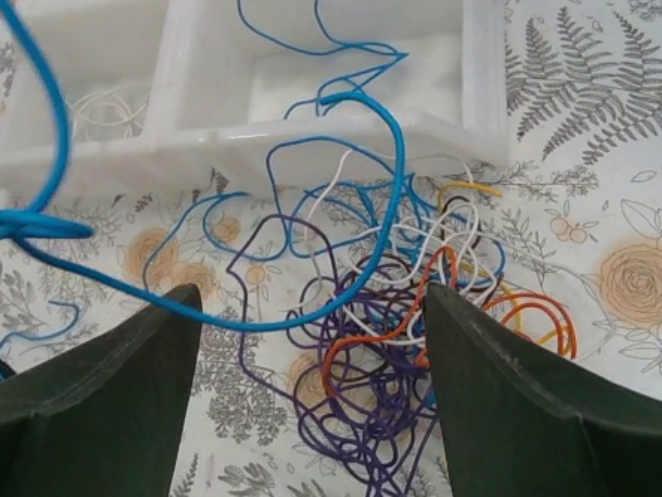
**I'm trying to figure out if the surface at x=60, y=72 or the surface at x=497, y=441 is closer to the camera. Which?**
the surface at x=497, y=441

**depth of the surface at x=351, y=452**
307 millimetres

**From the camera, how far is the surface at x=454, y=258?**
306 millimetres

**Depth of the surface at x=2, y=282 from the viewer?**
420 millimetres

**Pick the nearer of the surface at x=354, y=376 and the surface at x=137, y=451.**
the surface at x=137, y=451

**The surface at x=137, y=451 to the surface at x=351, y=452, how far?**
225 millimetres

**How long would a straight line from the surface at x=354, y=376 to the surface at x=2, y=282 be?**
275 millimetres

**Straight-line distance, the surface at x=454, y=258 to the surface at x=60, y=72?**
329 millimetres

